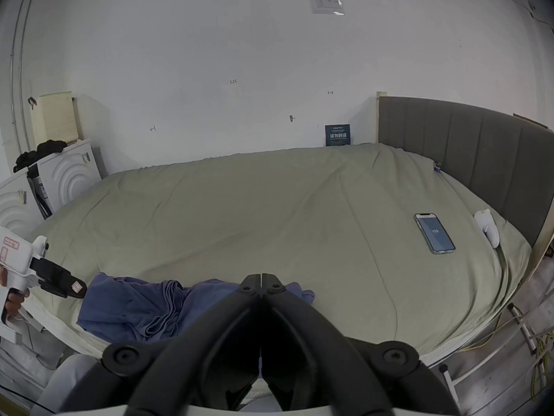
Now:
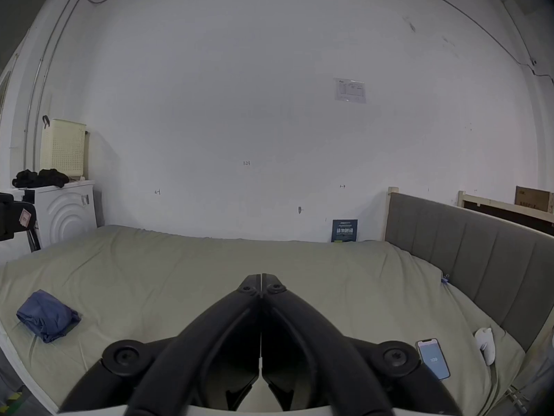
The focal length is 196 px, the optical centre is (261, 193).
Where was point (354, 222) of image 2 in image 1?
[347, 127]
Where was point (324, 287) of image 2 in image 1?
[319, 175]
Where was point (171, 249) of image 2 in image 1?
[174, 172]
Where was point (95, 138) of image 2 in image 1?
[83, 100]
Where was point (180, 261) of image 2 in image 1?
[183, 177]
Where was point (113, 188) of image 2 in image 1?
[109, 140]
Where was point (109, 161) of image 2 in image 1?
[100, 116]
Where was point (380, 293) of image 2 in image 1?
[374, 177]
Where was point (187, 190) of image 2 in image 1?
[180, 119]
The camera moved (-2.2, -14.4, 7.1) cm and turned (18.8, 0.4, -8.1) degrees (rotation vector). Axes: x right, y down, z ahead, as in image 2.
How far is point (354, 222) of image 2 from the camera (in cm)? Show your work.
Match in image 1: (347, 127)
Lens distortion: too large to triangulate
Estimated depth ≈ 120.6 cm
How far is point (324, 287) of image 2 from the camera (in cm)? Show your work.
Match in image 1: (319, 175)
Lens distortion: too large to triangulate
Estimated depth ≈ 64.8 cm
